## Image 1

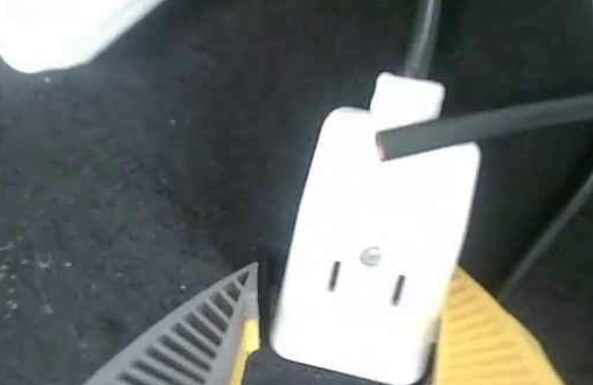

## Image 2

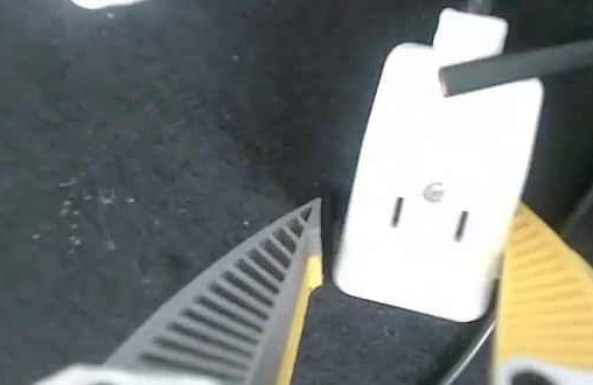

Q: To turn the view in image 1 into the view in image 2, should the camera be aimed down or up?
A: down
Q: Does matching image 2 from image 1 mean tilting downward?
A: yes
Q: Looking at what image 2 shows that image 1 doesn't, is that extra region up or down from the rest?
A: down
